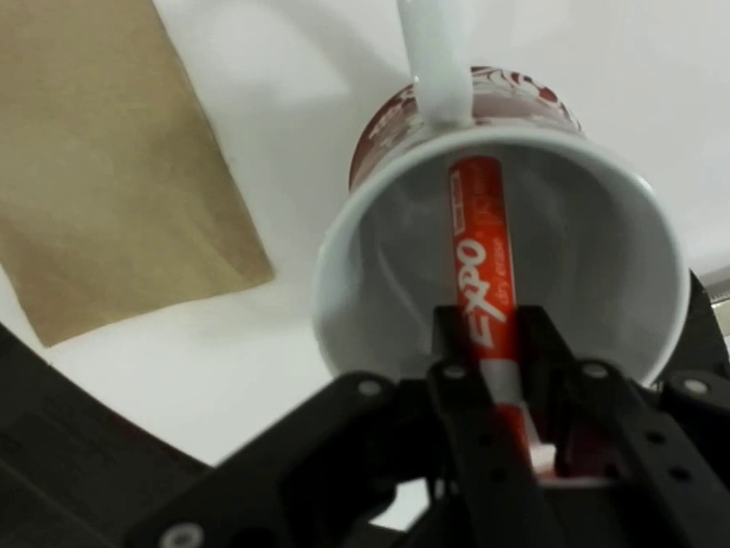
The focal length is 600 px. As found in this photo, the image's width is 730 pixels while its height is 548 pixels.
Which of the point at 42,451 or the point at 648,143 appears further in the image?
the point at 42,451

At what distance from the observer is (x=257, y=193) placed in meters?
0.235

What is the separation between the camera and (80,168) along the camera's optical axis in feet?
0.762

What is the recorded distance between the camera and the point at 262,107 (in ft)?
0.718

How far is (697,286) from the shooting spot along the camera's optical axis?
0.719ft

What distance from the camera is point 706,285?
9.37 inches

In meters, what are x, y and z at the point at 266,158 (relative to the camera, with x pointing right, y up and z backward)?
(-0.037, 0.044, -0.228)

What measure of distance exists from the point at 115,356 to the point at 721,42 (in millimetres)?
272

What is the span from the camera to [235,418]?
0.950 ft

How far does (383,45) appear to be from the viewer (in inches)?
8.09

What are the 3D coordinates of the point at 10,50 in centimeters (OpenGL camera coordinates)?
(-12.5, 7.9, -21.4)

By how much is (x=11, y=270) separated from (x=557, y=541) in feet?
0.823

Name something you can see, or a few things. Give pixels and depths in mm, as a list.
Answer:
- brown sheet (89, 173): 233 mm
- marker (484, 253): 170 mm
- mug (586, 221): 200 mm

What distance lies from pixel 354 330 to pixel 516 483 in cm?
9.1

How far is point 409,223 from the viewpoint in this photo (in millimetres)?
229

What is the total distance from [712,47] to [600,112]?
40 millimetres

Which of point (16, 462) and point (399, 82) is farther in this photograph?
point (16, 462)
